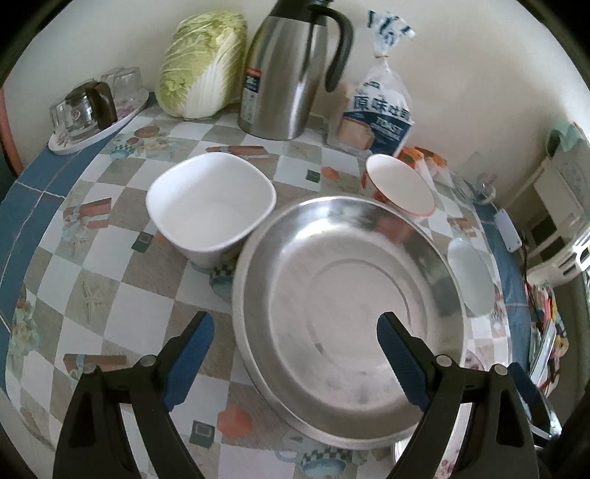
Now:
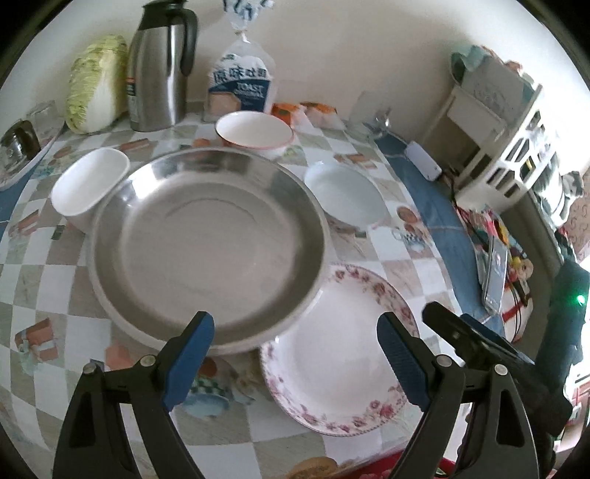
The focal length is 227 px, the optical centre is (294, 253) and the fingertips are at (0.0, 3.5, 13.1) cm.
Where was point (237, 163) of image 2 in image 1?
[394, 227]
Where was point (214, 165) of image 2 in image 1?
[371, 221]
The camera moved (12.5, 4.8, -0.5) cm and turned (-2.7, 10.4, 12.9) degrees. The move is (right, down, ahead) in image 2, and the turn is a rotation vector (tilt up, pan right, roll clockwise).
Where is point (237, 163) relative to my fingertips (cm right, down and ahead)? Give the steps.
Same point in image 1: (394, 227)
Lens distortion: too large to triangulate
Estimated depth ≈ 24.8 cm
Right of the camera ≈ -6.7 cm
Down from the camera ≈ -10.6 cm
Offset = (right, down, depth) − fingertips = (-6.7, -10.6, 24.8) − (0.0, 3.5, 13.1) = (-6.7, -14.1, 11.7) cm
Between the fingers? no
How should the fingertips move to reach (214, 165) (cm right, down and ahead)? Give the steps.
Same point in image 1: (371, 221)
Lens distortion: too large to triangulate
Estimated depth ≈ 24.3 cm
Right of the camera ≈ -9.4 cm
Down from the camera ≈ -10.5 cm
Offset = (right, down, depth) − fingertips = (-9.4, -10.5, 24.3) − (0.0, 3.5, 13.1) = (-9.4, -14.0, 11.2) cm
Between the fingers? no
